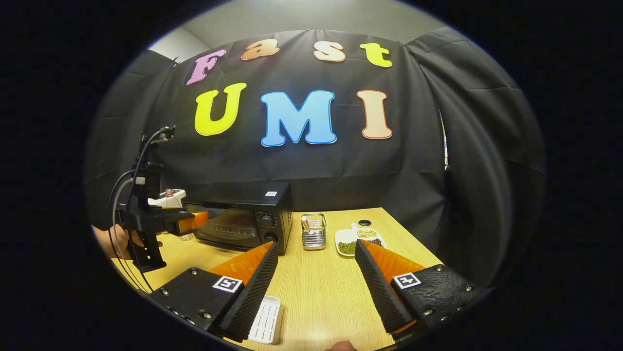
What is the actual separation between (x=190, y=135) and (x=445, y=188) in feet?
4.805

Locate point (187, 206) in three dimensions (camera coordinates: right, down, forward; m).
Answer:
(-0.383, 0.094, 0.357)

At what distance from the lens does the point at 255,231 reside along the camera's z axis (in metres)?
0.378

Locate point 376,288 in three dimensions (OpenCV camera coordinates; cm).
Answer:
(4.1, 8.0, 7.1)

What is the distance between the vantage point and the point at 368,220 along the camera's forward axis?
22.96 inches

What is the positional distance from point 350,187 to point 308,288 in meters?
0.533

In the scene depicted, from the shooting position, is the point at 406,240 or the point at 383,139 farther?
the point at 383,139

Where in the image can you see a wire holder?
[314,231]

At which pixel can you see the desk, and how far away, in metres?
(321,287), 0.268 metres

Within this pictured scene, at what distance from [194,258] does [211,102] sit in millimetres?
821

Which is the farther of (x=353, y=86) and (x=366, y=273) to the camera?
(x=353, y=86)

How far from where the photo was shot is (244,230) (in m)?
0.377

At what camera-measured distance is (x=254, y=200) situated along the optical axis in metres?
0.391

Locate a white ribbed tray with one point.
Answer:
[265, 319]

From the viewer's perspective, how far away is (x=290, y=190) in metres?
0.582

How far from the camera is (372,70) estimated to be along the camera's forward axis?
614 millimetres

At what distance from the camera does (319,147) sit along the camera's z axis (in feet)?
2.233

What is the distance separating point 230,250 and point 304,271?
9.63 inches

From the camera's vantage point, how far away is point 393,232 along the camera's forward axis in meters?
0.468

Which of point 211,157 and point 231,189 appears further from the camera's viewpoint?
point 211,157
